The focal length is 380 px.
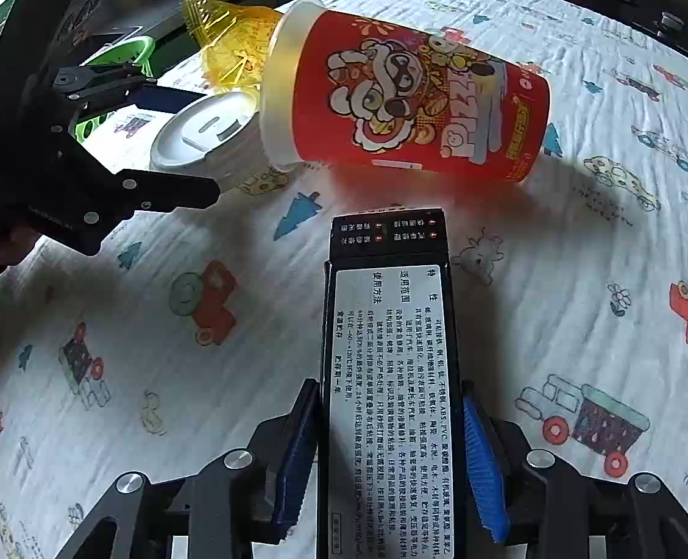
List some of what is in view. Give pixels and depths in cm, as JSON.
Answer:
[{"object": "long black box", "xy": [392, 368], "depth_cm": 11.1}, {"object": "lid", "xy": [204, 130], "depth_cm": 19.5}, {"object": "cup", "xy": [416, 112], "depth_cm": 13.4}]

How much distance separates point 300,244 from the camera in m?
0.174

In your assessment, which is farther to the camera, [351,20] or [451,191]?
[451,191]

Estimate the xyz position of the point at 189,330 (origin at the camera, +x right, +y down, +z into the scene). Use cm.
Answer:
(-7.1, 2.2, 16.2)

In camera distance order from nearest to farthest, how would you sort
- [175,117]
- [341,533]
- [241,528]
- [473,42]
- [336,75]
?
[241,528] < [341,533] < [336,75] < [175,117] < [473,42]

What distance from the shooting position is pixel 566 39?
0.255m

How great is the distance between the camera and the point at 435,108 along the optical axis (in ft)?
0.434

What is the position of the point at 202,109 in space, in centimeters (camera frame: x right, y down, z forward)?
(-9.3, -10.8, 21.1)

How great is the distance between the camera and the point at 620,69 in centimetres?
22.5

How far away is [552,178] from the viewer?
6.69 inches

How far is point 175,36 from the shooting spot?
1.834 ft

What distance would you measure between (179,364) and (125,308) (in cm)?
5.3

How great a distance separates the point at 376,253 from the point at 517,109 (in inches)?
3.25

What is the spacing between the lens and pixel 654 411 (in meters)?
0.106

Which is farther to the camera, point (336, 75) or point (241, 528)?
point (336, 75)

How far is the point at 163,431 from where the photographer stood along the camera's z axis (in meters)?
0.139

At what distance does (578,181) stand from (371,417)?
161mm
